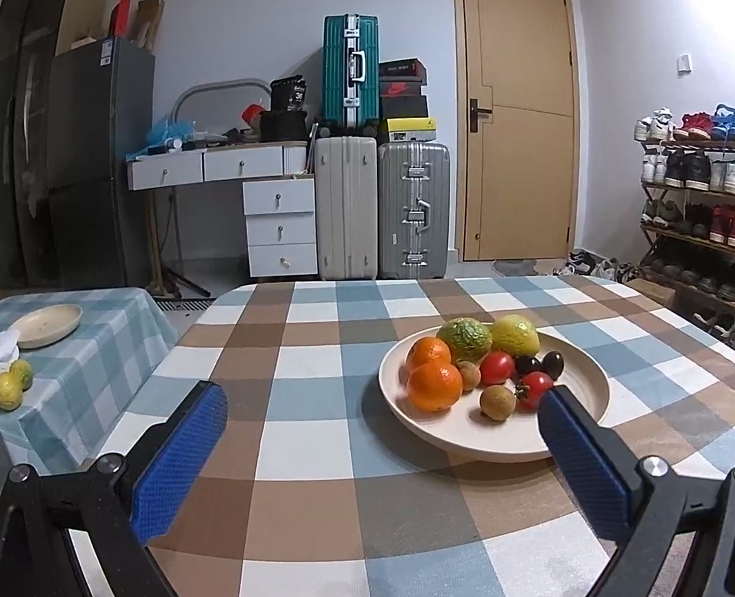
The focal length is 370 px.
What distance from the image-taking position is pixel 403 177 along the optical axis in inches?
64.82

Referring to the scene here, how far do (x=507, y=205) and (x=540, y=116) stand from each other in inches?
26.43

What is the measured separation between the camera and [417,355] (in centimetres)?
30.1

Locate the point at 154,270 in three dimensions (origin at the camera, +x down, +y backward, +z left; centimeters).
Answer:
(-14.0, -184.3, 119.7)

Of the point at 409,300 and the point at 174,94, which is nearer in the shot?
the point at 409,300

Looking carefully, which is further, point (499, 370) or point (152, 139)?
point (152, 139)

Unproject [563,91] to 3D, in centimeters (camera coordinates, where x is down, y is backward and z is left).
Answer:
(-140.7, -200.6, -134.3)

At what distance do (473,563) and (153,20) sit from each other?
2.690 m

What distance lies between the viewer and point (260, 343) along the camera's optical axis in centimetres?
39.6

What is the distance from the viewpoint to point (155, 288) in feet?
5.999

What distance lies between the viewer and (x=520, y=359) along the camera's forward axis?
0.308 metres

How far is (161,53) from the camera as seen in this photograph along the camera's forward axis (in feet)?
5.454

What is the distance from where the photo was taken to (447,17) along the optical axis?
1782 mm

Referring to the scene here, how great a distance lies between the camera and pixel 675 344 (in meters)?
0.340

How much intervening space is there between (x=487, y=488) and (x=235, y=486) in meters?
0.158

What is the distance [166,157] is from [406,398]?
170.6cm

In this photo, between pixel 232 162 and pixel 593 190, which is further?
pixel 593 190
